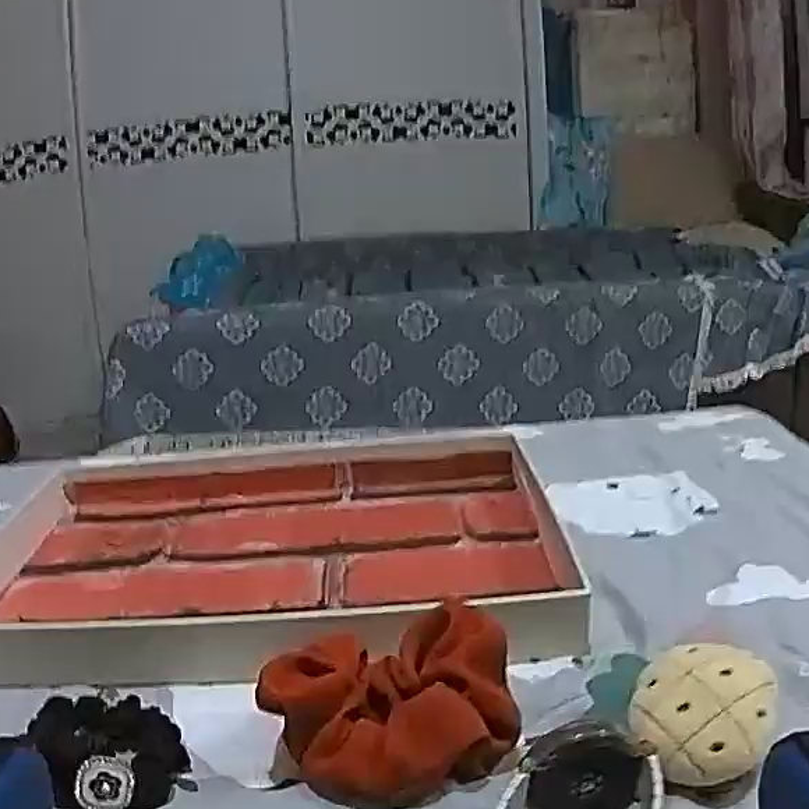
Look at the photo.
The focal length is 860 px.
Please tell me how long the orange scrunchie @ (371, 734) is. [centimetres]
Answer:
8.5 centimetres
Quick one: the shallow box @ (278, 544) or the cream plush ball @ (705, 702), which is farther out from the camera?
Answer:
the shallow box
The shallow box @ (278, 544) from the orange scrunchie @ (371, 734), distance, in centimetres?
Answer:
23.6 centimetres
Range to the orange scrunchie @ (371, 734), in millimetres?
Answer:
303 millimetres
